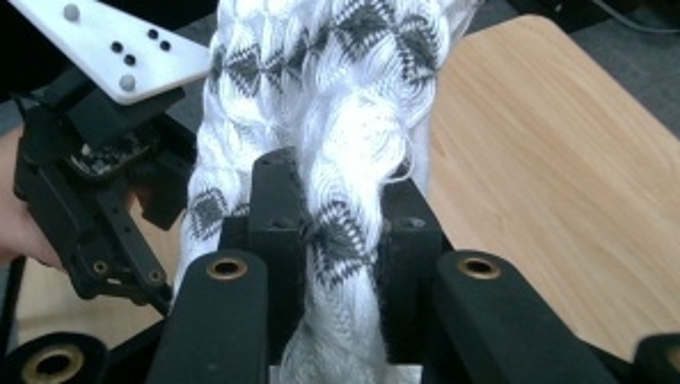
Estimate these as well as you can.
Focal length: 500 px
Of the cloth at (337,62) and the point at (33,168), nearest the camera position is the cloth at (337,62).
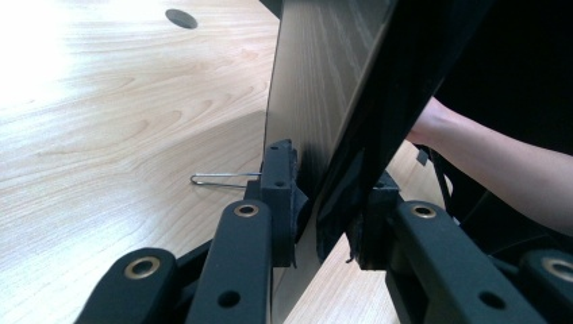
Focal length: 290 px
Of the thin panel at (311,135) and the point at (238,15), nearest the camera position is the thin panel at (311,135).
